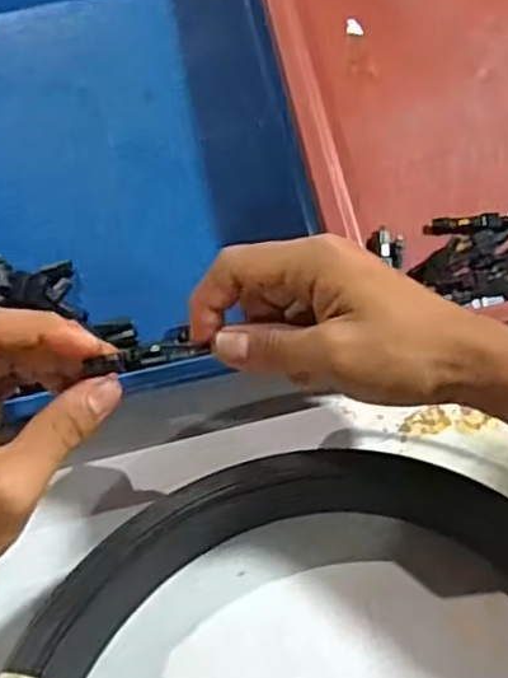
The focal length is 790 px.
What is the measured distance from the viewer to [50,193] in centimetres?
48.8

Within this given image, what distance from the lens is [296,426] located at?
455 millimetres

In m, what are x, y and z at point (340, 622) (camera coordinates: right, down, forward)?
(0.040, 0.128, 0.362)

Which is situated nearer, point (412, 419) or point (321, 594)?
point (321, 594)

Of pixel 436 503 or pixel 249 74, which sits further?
pixel 249 74

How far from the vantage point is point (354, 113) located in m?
0.49

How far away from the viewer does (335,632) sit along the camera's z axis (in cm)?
35.9

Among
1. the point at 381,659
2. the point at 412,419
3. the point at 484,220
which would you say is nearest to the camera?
the point at 381,659

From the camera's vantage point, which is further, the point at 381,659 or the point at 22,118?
the point at 22,118

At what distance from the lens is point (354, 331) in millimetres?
317

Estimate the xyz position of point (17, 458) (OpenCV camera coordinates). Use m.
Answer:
(-0.089, 0.045, 0.321)

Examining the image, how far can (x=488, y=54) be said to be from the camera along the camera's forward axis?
499mm

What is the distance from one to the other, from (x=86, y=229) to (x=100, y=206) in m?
0.02

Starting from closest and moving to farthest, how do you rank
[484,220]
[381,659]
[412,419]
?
[381,659] < [412,419] < [484,220]

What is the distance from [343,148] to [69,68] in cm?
17.7

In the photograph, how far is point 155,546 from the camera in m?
0.36

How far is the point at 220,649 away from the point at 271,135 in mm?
292

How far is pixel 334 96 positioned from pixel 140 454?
25.0 cm

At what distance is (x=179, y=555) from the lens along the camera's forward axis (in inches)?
14.60

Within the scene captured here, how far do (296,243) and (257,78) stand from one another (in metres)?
0.20

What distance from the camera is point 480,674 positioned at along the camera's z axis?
34.0cm

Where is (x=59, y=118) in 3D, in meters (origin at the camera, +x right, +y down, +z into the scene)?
(-0.117, -0.134, 0.499)

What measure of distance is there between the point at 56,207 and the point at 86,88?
80 millimetres
